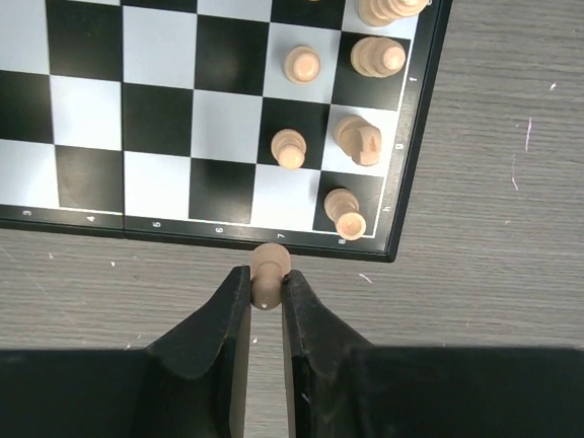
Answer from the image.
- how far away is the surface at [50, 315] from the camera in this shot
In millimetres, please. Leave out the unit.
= 252
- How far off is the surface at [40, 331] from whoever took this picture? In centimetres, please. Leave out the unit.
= 25.4
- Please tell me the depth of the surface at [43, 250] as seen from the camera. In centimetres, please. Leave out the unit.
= 23.8
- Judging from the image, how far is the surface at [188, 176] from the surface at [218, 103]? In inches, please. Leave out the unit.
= 1.5
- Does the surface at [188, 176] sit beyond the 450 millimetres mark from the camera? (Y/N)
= N.
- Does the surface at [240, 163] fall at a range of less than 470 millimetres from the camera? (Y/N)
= Y.
